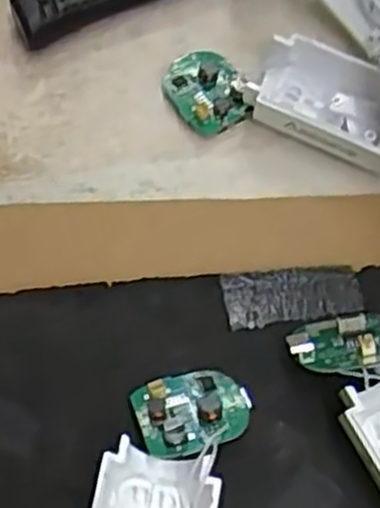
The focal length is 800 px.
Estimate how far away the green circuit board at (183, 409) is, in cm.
24.6
